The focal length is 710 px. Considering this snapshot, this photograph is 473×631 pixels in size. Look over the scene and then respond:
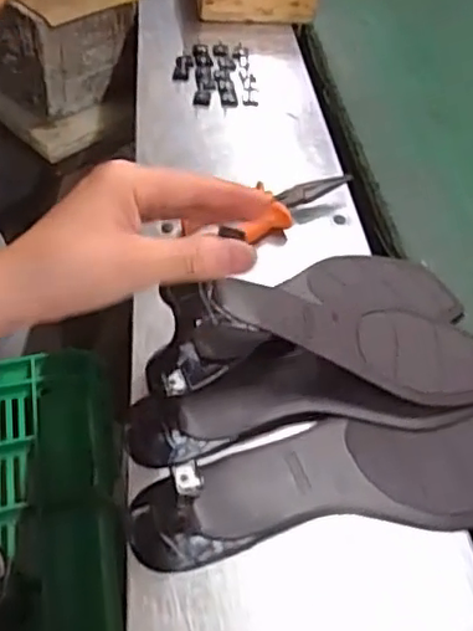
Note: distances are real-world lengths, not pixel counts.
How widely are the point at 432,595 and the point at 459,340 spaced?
18.4 centimetres

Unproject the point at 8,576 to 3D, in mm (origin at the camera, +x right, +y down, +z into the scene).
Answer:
(-182, 196, 624)

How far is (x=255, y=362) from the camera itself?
503 mm

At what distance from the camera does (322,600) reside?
0.435 meters

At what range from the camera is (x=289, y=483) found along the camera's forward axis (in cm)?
46.6

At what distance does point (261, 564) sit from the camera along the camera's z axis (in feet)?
1.453

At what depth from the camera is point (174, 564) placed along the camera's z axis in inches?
17.29

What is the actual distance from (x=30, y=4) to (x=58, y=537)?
0.552 m

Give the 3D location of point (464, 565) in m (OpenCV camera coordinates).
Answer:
(0.127, 0.132, 0.451)

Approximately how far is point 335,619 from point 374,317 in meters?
0.194

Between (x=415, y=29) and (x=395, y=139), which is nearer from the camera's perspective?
(x=395, y=139)

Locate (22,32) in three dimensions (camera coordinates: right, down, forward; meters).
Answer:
(-0.254, -0.333, 0.780)

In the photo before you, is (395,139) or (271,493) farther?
(395,139)

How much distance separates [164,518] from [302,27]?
64.7 cm

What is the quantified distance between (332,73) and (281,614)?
604 mm

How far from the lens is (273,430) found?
486 mm

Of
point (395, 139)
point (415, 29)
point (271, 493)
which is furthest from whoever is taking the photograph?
point (415, 29)

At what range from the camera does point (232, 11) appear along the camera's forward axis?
825 millimetres

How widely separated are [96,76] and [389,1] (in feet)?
1.484

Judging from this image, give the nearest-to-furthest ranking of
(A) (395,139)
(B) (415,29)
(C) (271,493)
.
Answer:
(C) (271,493) → (A) (395,139) → (B) (415,29)

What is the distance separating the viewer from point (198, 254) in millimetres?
349

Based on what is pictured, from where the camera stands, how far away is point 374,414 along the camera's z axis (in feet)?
1.638
